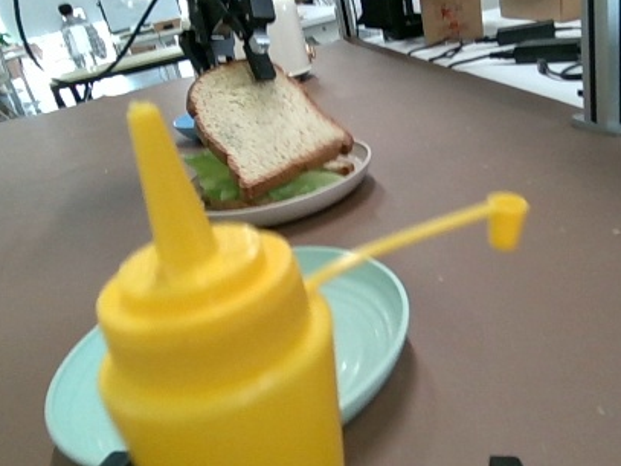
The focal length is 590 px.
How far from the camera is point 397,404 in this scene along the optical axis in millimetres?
282

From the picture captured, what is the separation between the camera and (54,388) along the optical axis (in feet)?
1.036

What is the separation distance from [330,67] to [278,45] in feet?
0.430

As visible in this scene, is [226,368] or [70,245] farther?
[70,245]

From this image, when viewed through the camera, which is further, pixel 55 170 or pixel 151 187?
pixel 55 170

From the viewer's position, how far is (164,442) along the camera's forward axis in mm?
104

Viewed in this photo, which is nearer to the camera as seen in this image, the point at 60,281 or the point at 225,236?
the point at 225,236

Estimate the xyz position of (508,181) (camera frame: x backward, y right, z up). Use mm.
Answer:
(-498, 171, 45)

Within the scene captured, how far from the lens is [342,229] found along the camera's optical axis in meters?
0.486

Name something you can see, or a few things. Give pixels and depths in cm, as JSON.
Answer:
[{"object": "mint green plate", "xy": [379, 326], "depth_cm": 32.8}, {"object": "yellow squeeze bottle", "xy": [220, 388], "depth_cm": 10.2}]

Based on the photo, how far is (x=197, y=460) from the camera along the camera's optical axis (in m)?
0.105

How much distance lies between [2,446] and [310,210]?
284 millimetres

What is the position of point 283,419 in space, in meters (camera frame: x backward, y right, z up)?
(-0.105, -0.005, -0.033)

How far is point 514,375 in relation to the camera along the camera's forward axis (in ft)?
0.918

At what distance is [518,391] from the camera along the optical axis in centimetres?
26.8

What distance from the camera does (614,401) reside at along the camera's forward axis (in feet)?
0.816

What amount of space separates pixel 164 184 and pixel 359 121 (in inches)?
28.20

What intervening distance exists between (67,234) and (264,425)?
0.584 metres
